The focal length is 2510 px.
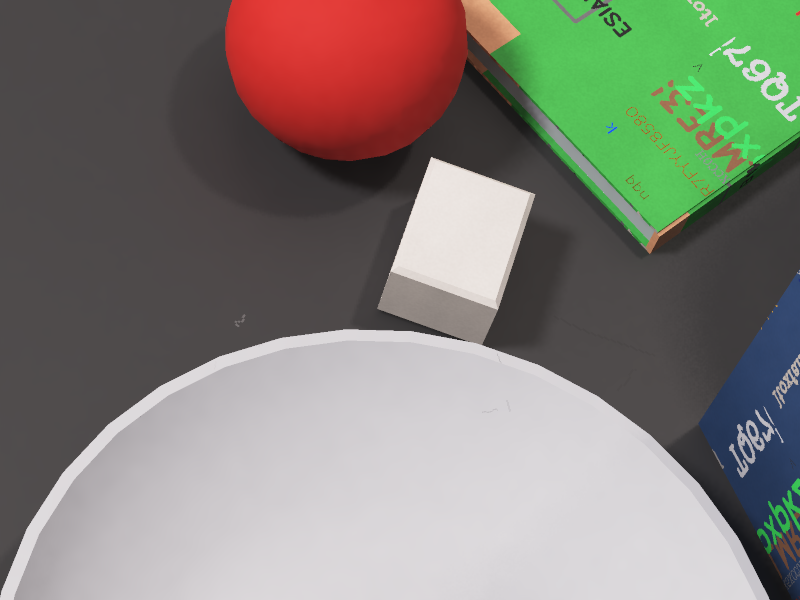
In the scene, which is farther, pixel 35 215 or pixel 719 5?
pixel 719 5

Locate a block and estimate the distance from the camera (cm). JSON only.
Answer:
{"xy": [456, 252], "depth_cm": 63.0}

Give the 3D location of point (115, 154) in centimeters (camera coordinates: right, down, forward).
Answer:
(-7.4, -3.8, 65.2)

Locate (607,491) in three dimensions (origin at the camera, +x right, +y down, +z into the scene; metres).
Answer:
(0.050, 0.046, 0.607)

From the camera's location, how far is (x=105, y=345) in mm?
625

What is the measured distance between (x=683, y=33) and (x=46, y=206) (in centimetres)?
18.3

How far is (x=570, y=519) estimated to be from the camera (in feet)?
2.00

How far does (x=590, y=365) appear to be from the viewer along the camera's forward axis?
2.125 ft

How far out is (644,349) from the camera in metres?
0.65

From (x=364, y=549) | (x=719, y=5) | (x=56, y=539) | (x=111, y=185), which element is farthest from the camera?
(x=719, y=5)

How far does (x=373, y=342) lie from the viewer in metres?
0.60

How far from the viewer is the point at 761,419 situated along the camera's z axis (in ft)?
2.01

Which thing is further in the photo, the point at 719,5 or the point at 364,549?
the point at 719,5

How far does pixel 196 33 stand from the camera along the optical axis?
67.5cm

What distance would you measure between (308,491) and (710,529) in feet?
0.32

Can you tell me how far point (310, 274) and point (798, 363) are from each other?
13.2cm

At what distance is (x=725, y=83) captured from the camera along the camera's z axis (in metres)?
0.69

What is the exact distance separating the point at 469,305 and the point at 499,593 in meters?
0.07
